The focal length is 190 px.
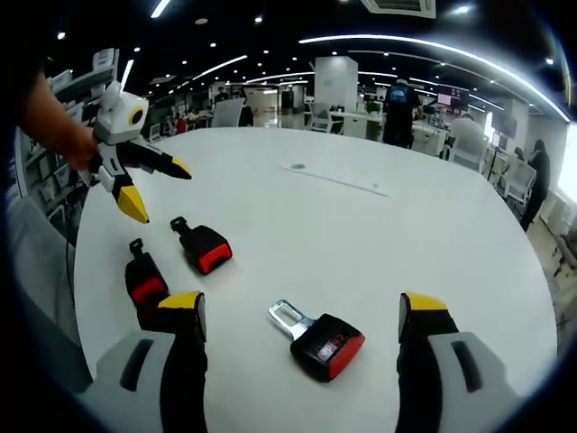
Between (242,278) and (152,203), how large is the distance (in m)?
0.338

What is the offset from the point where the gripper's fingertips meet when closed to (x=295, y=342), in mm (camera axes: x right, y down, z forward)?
(-3, 41, 2)

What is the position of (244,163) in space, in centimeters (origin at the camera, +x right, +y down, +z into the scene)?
(-15.4, -15.5, 57.2)

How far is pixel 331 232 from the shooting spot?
284 millimetres

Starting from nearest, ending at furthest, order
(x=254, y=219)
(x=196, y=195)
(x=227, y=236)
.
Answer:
(x=227, y=236) < (x=254, y=219) < (x=196, y=195)

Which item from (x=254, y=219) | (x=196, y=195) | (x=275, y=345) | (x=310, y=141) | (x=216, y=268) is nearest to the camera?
(x=275, y=345)

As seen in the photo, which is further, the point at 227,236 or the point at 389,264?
the point at 227,236

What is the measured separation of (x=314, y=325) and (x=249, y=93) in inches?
264.96

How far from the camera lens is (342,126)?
8.662ft

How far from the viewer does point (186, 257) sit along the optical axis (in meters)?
0.232

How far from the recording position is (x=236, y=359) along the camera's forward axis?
0.125 m

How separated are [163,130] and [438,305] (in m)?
5.783

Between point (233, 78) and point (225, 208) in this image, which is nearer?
point (225, 208)

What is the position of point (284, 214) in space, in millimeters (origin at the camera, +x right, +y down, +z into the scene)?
(-16, 2, 326)

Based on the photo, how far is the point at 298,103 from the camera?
5.428 meters

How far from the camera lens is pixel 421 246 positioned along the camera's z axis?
24.7 centimetres

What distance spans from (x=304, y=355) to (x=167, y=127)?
567.7 cm

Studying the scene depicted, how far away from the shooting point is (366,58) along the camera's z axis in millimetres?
3867

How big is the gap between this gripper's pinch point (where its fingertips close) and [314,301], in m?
0.067

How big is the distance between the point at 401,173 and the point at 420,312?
0.559 meters

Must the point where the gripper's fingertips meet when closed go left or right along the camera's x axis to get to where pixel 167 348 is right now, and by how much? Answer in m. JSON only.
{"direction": "left", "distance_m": 0.055}

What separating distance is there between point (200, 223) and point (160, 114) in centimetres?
710.3

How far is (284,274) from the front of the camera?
0.215 metres

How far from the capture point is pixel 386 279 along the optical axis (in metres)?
0.203

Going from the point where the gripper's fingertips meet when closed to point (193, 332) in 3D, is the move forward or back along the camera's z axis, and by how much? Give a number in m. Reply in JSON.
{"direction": "back", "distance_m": 0.062}

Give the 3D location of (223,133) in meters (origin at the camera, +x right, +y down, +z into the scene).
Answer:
(-0.487, -0.546, 1.172)

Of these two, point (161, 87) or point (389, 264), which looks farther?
point (161, 87)
